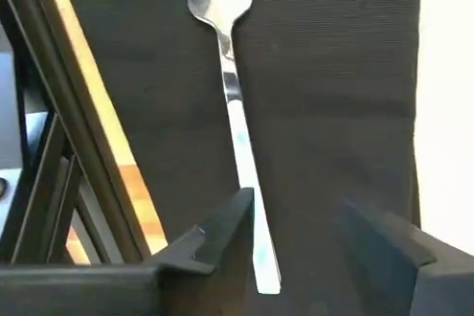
- Is the napkin at (330, 96) beyond a 2 cm straight-line reach from the fingertips of the gripper?
- Yes.
- Horizontal direction for moving the napkin at (330, 96) to the glossy metal fork at (237, 115)? (left/right)
- Left.
- Does a 7.1 cm forward stroke of the gripper leave the fingertips short of the glossy metal fork at (237, 115)?
- No.
